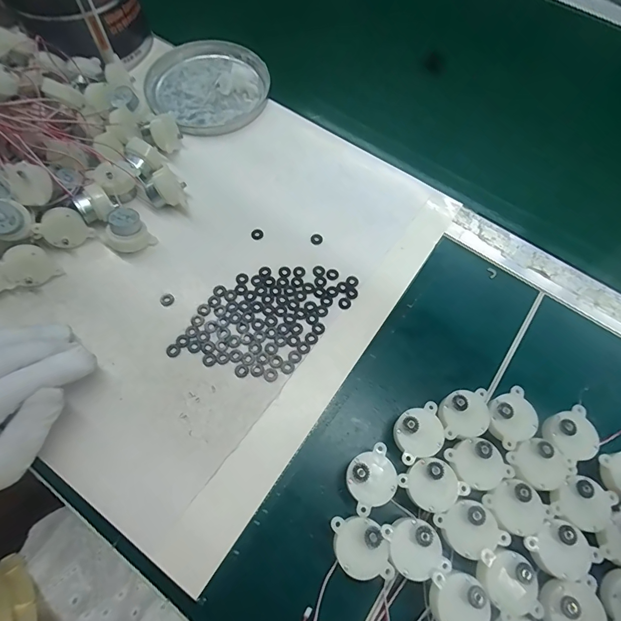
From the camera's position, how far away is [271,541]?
0.253m

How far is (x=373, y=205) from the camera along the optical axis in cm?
36.3

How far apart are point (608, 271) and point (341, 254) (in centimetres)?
71.9

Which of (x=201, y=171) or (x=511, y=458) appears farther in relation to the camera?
(x=201, y=171)

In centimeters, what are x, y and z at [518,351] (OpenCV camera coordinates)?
(17.0, 3.3, 31.1)

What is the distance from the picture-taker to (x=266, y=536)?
9.99 inches

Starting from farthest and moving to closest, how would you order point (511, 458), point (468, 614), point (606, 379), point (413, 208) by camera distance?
point (413, 208) > point (606, 379) > point (511, 458) > point (468, 614)

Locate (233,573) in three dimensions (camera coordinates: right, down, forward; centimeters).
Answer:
(-5.0, 16.9, 24.5)

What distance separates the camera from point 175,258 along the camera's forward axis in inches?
13.14

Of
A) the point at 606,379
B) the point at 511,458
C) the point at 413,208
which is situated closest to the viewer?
the point at 511,458

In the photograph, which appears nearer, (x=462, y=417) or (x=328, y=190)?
(x=462, y=417)

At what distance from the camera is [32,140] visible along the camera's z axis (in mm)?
320

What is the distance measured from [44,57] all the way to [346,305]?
38.0cm

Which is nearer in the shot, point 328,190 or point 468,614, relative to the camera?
point 468,614

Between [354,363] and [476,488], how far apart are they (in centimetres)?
11.7

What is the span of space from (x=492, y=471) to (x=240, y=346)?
198 millimetres

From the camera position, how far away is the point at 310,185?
369mm

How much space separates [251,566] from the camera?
9.77 inches

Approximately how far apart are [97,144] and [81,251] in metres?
0.097

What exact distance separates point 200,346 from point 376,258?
6.65 inches

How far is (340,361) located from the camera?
0.301 metres

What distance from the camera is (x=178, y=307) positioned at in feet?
1.028

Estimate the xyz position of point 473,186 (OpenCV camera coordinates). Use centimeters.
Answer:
(45.7, -34.6, 106.8)
